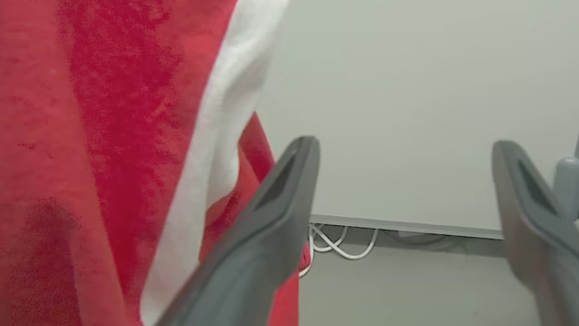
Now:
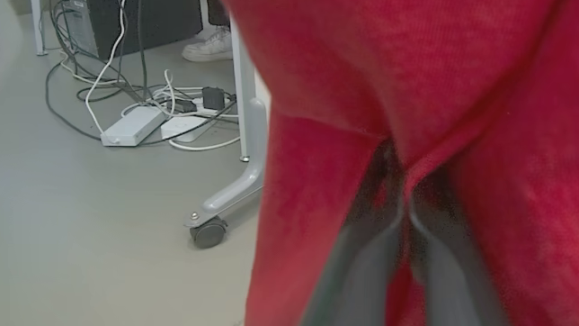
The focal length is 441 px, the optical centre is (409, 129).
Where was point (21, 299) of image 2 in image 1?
out of view
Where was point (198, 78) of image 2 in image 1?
out of view
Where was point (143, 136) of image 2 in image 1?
out of view
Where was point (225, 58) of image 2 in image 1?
hidden
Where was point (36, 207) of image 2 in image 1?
out of view
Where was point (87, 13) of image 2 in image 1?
out of view
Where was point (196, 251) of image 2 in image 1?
hidden
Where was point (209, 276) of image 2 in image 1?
hidden
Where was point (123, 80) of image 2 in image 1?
out of view
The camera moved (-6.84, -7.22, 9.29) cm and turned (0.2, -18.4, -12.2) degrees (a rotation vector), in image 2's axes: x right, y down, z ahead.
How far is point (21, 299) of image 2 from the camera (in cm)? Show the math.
Match in image 1: out of view, so can't triangulate
Depth by eye ≈ 70.3 cm
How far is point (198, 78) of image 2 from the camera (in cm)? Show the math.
Match in image 1: out of view, so can't triangulate
Depth by eye ≈ 156.5 cm
